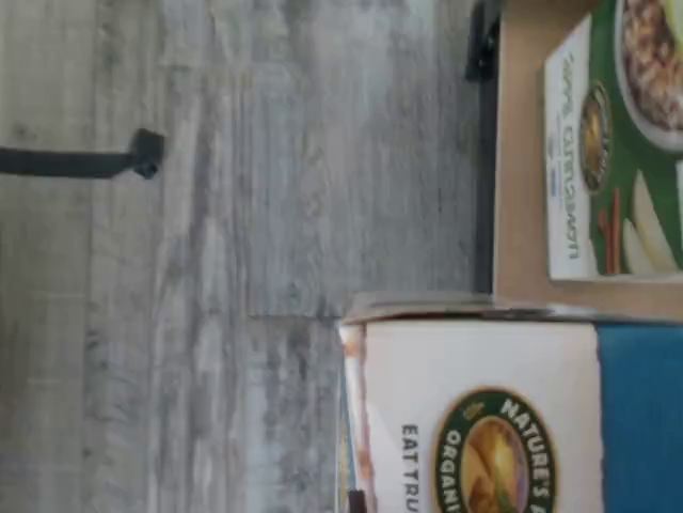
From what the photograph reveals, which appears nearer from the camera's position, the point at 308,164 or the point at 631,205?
the point at 631,205

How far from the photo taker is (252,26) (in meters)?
0.469

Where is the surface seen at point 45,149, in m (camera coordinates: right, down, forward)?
(-0.222, -0.086, 0.471)

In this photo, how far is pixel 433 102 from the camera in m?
0.463

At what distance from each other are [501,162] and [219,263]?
8.20 inches

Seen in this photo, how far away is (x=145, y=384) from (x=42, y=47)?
10.10 inches

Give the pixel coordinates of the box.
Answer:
[502,418]

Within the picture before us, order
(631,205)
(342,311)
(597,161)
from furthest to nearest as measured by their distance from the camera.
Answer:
1. (342,311)
2. (597,161)
3. (631,205)

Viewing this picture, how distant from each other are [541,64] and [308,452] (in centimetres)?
29.5

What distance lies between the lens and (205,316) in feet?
1.508

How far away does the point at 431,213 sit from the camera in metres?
0.460

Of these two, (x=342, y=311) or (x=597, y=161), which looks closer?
(x=597, y=161)

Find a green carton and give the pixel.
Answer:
(620, 140)

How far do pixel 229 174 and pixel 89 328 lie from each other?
149mm

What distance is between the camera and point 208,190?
1.523ft

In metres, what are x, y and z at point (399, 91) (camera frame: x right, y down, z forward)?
(0.035, -0.127, 0.464)

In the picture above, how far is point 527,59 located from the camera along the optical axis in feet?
1.248

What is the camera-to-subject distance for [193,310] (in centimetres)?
46.0

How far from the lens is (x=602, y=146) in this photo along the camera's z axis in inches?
11.28
